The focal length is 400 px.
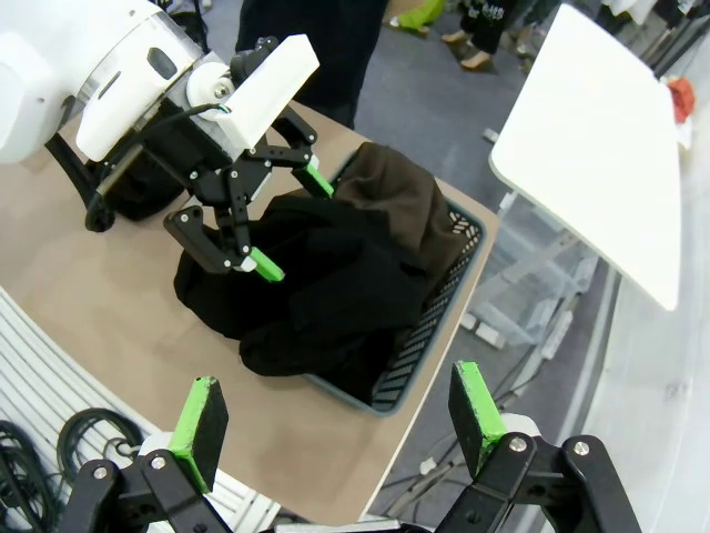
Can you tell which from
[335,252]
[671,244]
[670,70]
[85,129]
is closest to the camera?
[85,129]

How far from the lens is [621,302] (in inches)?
67.49

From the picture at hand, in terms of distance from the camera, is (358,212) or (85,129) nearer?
(85,129)

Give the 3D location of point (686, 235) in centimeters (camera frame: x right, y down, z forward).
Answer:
(154.2, -17.0, 141.6)

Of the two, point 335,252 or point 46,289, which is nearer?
point 335,252

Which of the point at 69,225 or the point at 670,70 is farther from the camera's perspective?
the point at 670,70

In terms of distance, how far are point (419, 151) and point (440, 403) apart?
45.42 inches

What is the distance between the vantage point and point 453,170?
6.119ft

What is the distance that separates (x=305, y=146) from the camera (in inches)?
13.01

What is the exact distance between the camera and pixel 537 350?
1628 mm

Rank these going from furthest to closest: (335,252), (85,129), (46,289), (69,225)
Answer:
(69,225), (46,289), (335,252), (85,129)

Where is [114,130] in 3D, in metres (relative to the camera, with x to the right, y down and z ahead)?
(-0.137, -0.081, 0.193)

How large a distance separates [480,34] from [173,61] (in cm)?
245.9

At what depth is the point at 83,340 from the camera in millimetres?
502

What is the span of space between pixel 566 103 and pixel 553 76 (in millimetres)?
111

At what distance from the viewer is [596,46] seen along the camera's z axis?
1139mm

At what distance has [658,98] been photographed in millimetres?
1130

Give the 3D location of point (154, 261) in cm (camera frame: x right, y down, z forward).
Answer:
(-30.4, -1.7, 56.7)

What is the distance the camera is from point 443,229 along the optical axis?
0.526 meters

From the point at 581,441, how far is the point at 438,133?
6.671 feet

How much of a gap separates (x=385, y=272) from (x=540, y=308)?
4.934 ft

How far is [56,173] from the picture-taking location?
58.2 centimetres

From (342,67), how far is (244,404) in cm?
65.0
